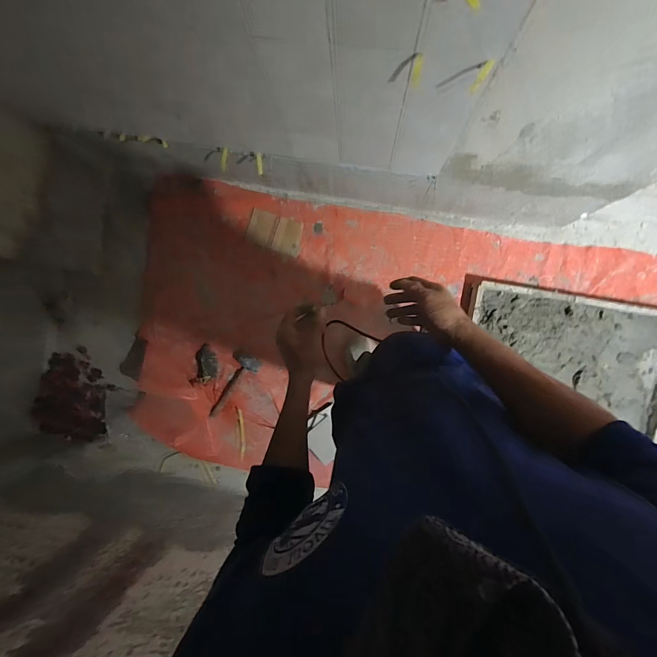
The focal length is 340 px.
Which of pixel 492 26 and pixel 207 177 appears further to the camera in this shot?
pixel 207 177

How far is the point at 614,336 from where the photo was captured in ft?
4.45

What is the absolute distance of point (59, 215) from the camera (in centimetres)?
143.9

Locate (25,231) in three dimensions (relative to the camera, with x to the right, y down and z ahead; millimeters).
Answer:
(-1216, -388, 1369)

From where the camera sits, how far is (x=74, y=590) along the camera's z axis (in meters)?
0.91

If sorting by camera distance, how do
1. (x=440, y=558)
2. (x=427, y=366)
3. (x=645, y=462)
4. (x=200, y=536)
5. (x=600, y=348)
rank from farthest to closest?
1. (x=600, y=348)
2. (x=200, y=536)
3. (x=427, y=366)
4. (x=645, y=462)
5. (x=440, y=558)

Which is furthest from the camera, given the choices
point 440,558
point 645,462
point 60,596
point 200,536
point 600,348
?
point 600,348

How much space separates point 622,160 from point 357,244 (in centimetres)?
85.2

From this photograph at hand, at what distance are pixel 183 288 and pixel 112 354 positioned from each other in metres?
0.49

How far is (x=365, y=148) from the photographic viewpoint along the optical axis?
37.93 inches

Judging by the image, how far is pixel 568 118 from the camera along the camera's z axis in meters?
0.73

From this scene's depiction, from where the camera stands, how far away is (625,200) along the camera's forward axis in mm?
1314

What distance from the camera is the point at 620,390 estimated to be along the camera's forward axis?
1358 mm

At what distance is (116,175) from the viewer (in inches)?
58.62

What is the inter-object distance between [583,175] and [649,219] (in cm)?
70.0

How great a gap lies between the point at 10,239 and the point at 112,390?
710 millimetres

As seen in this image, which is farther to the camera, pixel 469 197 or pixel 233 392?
pixel 233 392

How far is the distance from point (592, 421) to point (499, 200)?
1047mm

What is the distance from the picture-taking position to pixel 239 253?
4.798 ft

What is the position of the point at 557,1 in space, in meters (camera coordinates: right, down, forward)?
(0.331, -0.472, 0.492)

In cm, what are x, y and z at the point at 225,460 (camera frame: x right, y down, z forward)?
(-46.0, 58.8, 152.4)

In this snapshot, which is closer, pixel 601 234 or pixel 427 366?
pixel 427 366

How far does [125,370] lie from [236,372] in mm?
537
